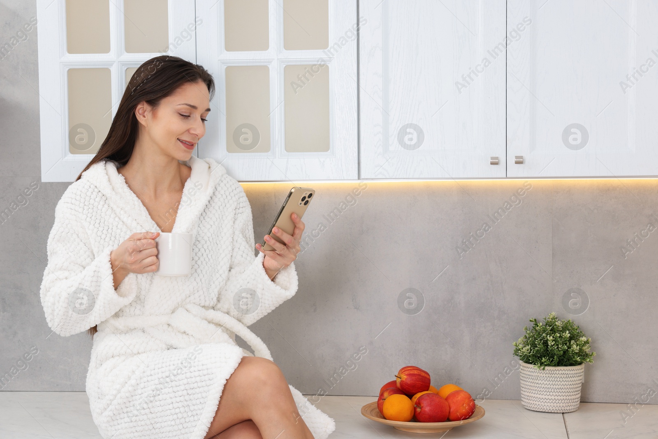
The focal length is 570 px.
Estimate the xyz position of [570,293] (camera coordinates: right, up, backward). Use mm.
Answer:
(713, -217, -1682)

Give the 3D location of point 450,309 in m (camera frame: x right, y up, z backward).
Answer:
(0.37, -0.27, -1.73)

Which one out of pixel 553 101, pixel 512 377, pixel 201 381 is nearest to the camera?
pixel 201 381

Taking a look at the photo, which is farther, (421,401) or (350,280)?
(350,280)

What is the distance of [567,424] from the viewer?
148 cm

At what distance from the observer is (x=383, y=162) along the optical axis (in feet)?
4.80

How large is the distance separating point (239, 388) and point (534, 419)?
32.9 inches

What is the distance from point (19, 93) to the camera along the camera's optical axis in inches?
71.7

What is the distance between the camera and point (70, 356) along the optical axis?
1.85 meters

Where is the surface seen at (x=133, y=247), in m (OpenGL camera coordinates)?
(-0.42, -0.06, -1.24)

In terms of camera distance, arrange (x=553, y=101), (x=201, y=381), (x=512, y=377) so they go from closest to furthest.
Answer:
(x=201, y=381)
(x=553, y=101)
(x=512, y=377)

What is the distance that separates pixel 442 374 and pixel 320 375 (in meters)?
0.38

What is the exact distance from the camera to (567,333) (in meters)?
1.55

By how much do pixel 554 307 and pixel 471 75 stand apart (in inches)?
29.1

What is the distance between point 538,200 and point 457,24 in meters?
0.58

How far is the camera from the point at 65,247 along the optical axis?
1342mm

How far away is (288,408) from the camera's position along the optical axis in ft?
3.76

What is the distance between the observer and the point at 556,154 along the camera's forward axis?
1.41 meters

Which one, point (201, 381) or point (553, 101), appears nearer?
point (201, 381)

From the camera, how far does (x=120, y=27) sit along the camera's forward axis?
1.50 m

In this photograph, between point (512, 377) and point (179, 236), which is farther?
point (512, 377)

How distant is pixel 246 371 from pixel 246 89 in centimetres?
73

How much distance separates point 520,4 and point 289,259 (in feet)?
2.78
